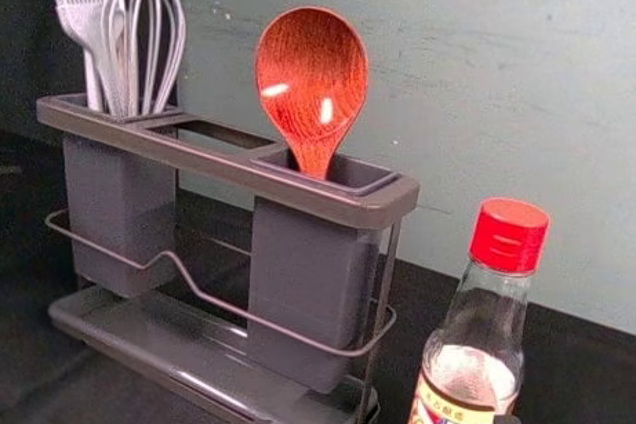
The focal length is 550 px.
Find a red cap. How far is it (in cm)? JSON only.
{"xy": [509, 228], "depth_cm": 21.5}
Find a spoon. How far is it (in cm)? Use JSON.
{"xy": [311, 68], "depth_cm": 28.8}
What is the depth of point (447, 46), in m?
0.757
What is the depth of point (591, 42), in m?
0.681
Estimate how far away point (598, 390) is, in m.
0.408
